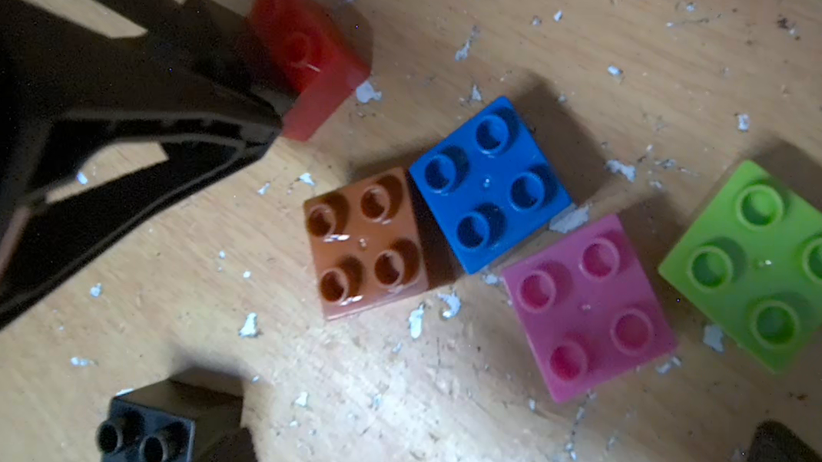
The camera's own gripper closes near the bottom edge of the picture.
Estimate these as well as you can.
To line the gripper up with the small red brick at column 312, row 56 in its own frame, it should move 5.0 cm to the left and 4.8 cm up.
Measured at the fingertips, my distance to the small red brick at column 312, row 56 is 10.5 cm.
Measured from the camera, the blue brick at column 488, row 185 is 12.9 cm away.
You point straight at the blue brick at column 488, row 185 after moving 0.1 cm to the left and 2.5 cm up.
